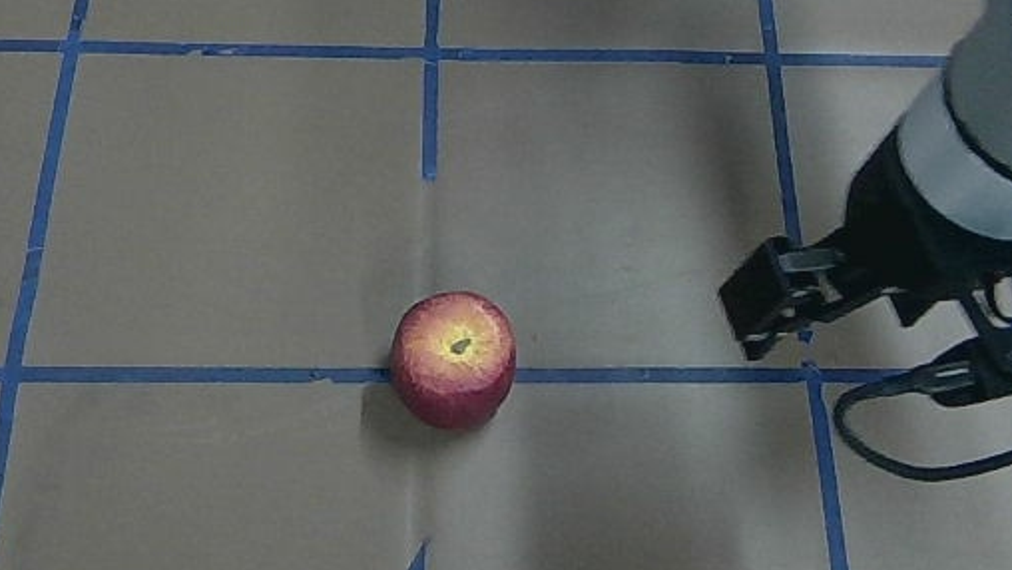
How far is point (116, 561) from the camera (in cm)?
79.3
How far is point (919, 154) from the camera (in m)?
0.552
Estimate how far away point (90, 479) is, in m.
0.814
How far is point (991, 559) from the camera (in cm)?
81.1
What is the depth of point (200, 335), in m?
0.861
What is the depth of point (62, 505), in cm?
80.3
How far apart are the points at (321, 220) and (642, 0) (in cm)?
28.4
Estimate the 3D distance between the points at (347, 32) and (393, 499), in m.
0.336
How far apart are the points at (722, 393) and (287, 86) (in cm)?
35.8
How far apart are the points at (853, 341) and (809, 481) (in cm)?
9.7
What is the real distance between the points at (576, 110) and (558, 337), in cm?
16.8
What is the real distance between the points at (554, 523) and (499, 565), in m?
0.041
